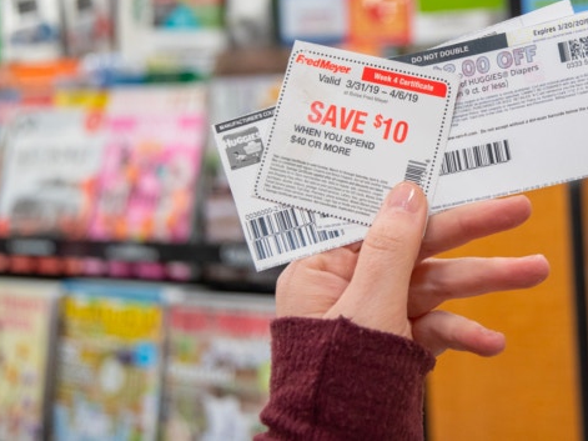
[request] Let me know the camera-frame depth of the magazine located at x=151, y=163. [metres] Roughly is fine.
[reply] 2.2 m.
